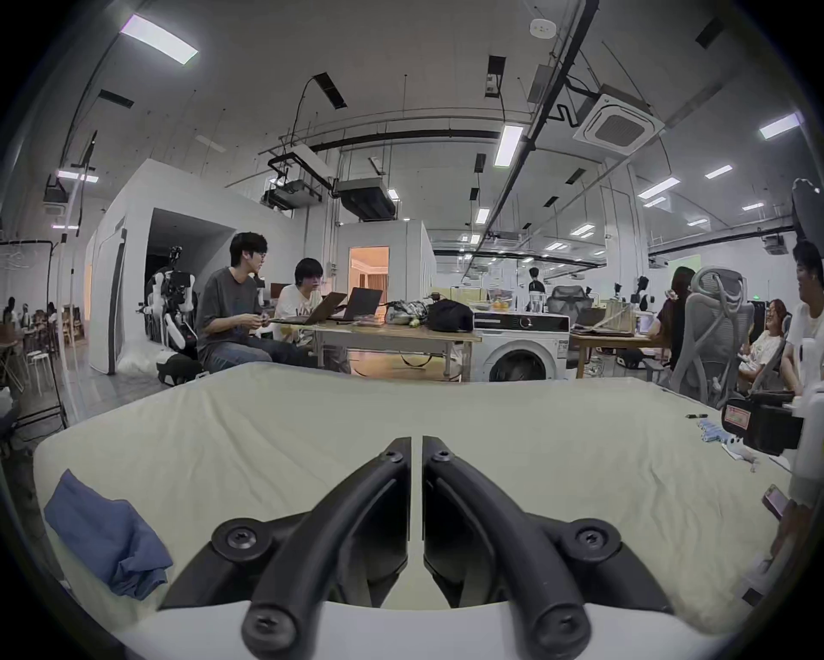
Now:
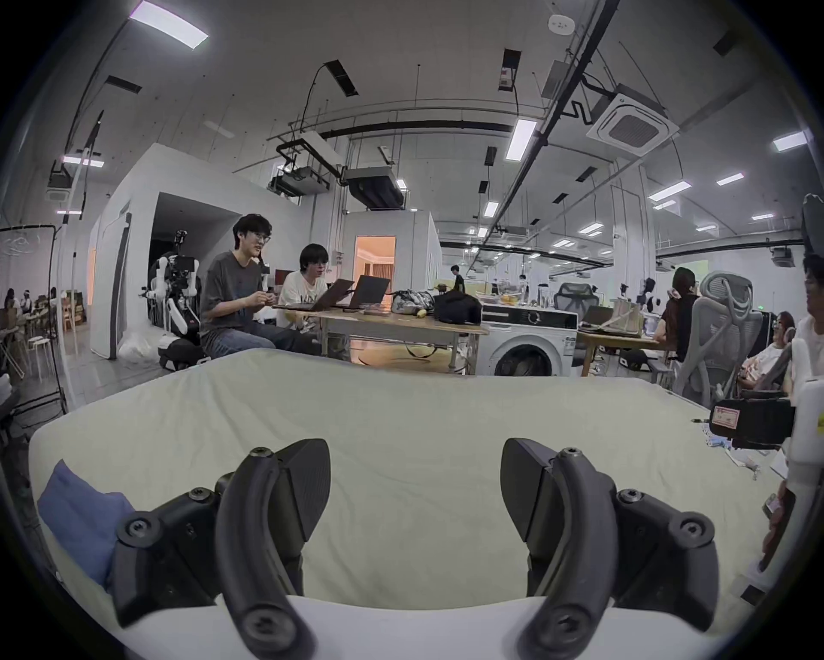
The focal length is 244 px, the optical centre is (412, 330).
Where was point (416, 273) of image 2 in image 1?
[411, 282]
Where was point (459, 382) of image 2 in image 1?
[453, 390]
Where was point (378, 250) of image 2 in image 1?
[372, 260]
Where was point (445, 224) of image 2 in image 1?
[438, 232]
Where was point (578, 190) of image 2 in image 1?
[568, 193]
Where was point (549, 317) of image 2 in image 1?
[540, 321]
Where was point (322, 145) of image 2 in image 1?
[312, 157]
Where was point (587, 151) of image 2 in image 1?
[575, 153]
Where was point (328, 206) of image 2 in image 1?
[321, 218]
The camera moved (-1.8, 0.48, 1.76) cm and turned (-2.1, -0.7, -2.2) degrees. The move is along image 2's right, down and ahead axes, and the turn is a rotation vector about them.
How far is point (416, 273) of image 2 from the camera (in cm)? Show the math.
Same point in image 1: (411, 282)
Lens distortion: small
Corrected for the turn = (411, 282) rotated by (2.1, 0.7, 2.2) degrees = (416, 273)
Parallax in x = 416 - 416 = 0 px, too small to triangulate
Depth by eye ≈ 619.7 cm
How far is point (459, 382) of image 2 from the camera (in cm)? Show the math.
Same point in image 1: (453, 390)
Lens distortion: small
Corrected for the turn = (453, 390) rotated by (2.1, 0.7, 2.2) degrees = (454, 382)
Parallax in x = 454 - 459 = -5 px, too small to triangulate
Depth by eye ≈ 85.3 cm
